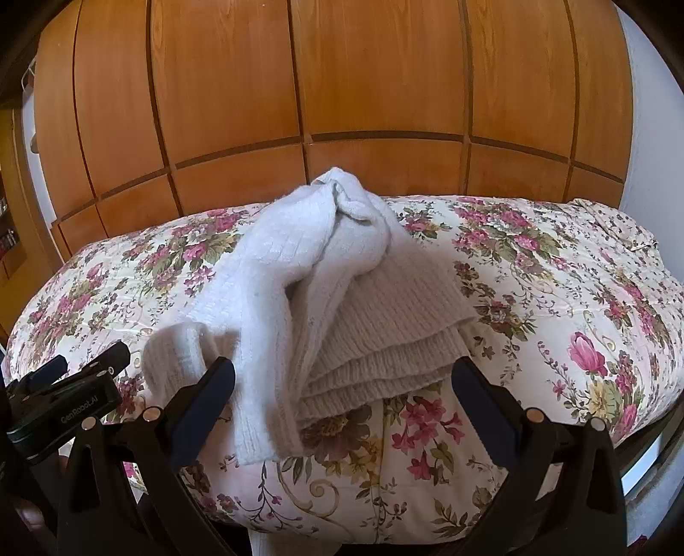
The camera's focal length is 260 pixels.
Input: Which is closer to where the photo was taken from, the spot at pixel (208,450) or the spot at pixel (173,104)? Use a full sentence.
Output: Between the spot at pixel (208,450) and the spot at pixel (173,104), the one that comes first in depth is the spot at pixel (208,450).
Input: Which of the spot at pixel (394,187) and the spot at pixel (352,119) is at the greater distance from the camera? Use a full sentence.
Output: Seen from the camera, of the spot at pixel (394,187) and the spot at pixel (352,119) the further one is the spot at pixel (394,187).
Input: Depth ordering question: the spot at pixel (344,409) in front of the spot at pixel (351,333) relative to the camera?
Output: Yes.
Input: The spot at pixel (496,361) is how far from the camera? Use a full sentence.
Output: The camera is separated from the spot at pixel (496,361) by 20.9 cm.
Input: Find the real distance, not the image one, between the spot at pixel (351,333) and the spot at pixel (352,119). Use a full sentence.
Output: Measured point to point, the spot at pixel (351,333) and the spot at pixel (352,119) are 49.7 cm apart.
